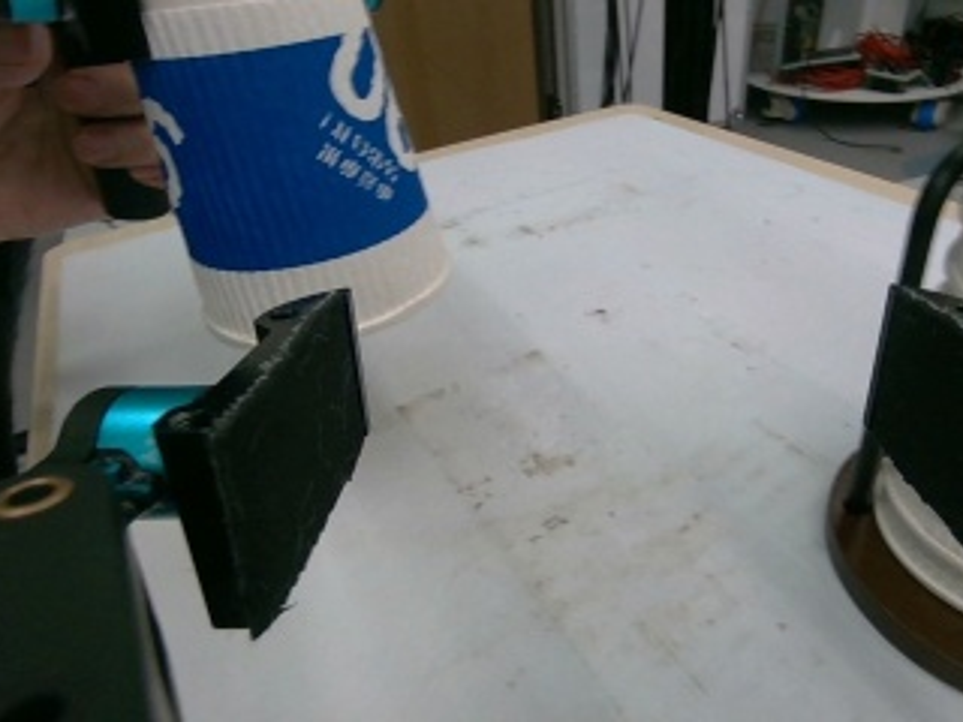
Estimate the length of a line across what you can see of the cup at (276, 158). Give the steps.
Real size ≈ 6.2 cm
Opposite edges: (168, 190), (399, 122)
Size in pixels = √((399 - 168)² + (190 - 122)²) = 241 px
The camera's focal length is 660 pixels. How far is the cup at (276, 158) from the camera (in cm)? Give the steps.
Distance from the camera = focal length · real size / size in pixels = 660 · 6.2 / 241 = 17.0 cm
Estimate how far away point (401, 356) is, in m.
0.332
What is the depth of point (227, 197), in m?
0.162
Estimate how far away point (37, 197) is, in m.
0.242
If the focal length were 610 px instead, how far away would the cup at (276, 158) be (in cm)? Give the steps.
Distance from the camera = focal length · real size / size in pixels = 610 · 6.2 / 241 = 15.7 cm
